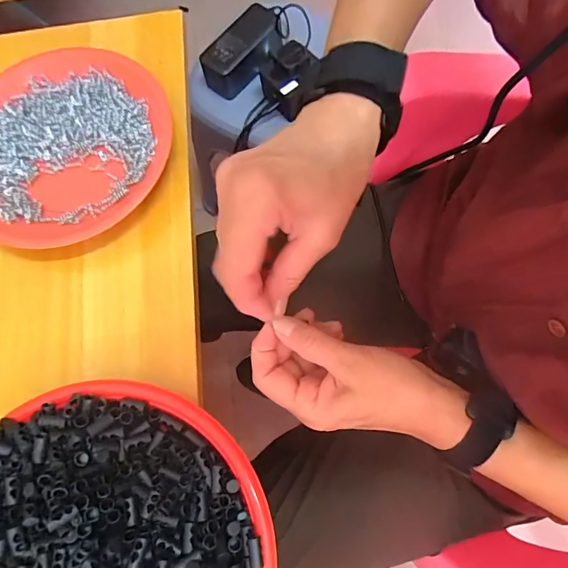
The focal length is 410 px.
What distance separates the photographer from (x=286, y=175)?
213 mm

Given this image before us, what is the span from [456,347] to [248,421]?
52.8 centimetres

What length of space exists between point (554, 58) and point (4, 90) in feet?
1.440

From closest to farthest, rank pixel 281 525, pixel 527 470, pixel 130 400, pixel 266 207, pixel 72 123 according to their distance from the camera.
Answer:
pixel 266 207, pixel 527 470, pixel 130 400, pixel 281 525, pixel 72 123

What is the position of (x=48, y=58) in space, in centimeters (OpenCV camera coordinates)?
(-21.5, -20.2, 41.0)

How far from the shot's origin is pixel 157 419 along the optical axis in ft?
0.951

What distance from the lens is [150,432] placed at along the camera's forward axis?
288 mm

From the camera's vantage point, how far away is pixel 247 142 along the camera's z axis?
64.3 centimetres

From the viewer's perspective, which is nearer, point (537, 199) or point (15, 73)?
point (537, 199)

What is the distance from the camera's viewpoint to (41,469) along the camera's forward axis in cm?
26.6

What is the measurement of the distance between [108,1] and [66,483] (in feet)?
4.513

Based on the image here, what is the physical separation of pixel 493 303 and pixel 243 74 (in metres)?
0.543

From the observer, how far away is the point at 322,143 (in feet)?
0.743

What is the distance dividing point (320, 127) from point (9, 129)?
0.315 meters

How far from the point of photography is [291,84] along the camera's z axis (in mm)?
604

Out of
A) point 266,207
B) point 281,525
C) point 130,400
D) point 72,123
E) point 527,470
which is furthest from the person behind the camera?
point 72,123

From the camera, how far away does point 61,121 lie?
1.312 ft

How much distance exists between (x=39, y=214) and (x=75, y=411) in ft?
0.624

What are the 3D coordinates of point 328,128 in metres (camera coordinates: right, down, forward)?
(0.025, -0.081, 0.232)

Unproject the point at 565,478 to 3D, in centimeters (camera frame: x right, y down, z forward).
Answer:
(17.8, 12.4, 24.1)

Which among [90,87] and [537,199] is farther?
[90,87]

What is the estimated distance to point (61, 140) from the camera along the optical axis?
1.299ft

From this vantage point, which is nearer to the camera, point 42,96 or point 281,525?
point 281,525
